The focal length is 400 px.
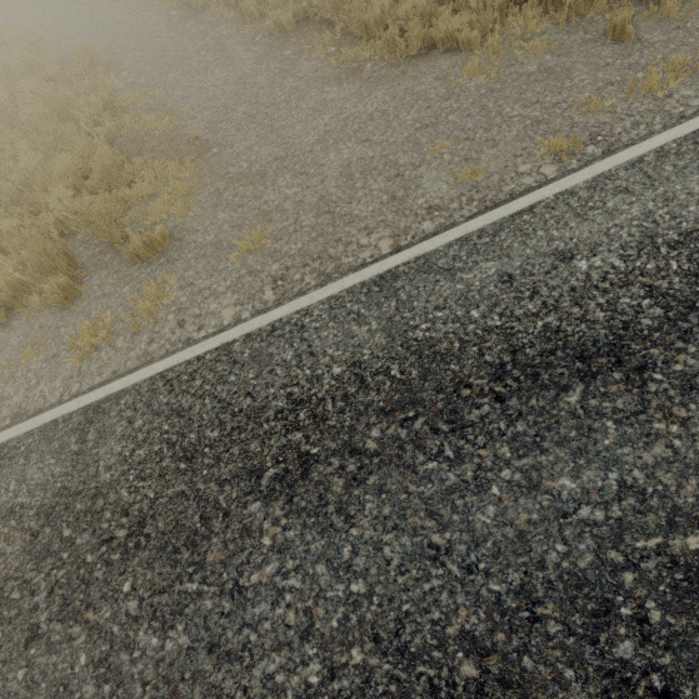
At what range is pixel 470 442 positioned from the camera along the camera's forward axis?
3.01m

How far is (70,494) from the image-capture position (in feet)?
12.4

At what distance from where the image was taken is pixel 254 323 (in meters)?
4.37

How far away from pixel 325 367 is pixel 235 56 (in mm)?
8600

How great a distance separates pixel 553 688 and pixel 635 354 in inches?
90.5

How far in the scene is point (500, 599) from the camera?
8.01 feet

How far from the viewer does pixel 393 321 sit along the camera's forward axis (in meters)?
3.83

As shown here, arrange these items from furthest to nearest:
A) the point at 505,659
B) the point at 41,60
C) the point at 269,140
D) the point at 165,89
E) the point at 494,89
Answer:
the point at 41,60 → the point at 165,89 → the point at 269,140 → the point at 494,89 → the point at 505,659

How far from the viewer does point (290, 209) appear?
546 centimetres

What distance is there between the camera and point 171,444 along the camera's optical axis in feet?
12.4

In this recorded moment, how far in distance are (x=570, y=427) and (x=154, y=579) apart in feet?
11.1

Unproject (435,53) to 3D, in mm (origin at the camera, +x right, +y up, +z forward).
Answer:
(1419, 4844, 6787)

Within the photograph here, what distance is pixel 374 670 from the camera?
7.94 ft

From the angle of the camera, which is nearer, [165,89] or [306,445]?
[306,445]

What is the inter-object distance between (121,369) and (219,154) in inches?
170

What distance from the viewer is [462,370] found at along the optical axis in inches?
132

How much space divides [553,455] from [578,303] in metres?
1.38

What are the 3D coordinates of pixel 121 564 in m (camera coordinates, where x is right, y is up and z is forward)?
(-1.88, -1.78, 3.24)

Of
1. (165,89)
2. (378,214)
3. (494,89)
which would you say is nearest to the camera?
(378,214)

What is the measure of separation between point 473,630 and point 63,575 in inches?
131

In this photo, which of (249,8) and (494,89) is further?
(249,8)

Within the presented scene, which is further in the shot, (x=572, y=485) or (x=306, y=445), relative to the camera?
(x=306, y=445)

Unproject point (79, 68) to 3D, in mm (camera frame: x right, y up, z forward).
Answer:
(-6936, 7194, 10649)
